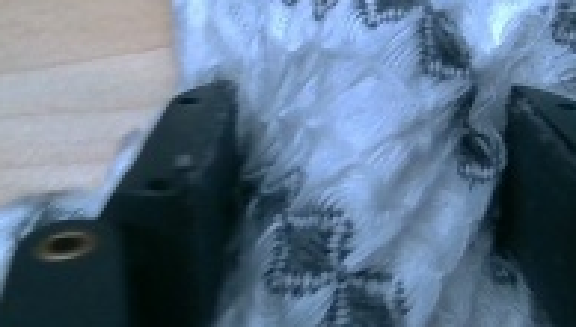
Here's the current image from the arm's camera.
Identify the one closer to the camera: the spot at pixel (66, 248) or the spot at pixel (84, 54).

The spot at pixel (66, 248).

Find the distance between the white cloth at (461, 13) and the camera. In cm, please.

10 cm.

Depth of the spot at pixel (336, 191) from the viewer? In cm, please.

8 cm.

